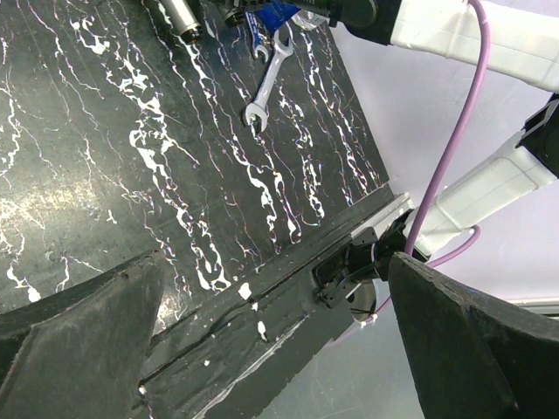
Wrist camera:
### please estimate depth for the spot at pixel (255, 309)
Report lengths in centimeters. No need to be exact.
Roughly 50 cm.

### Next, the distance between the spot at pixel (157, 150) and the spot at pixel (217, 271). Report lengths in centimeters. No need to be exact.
It's about 16 cm.

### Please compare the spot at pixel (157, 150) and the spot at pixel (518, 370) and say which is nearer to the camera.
The spot at pixel (518, 370) is in front.

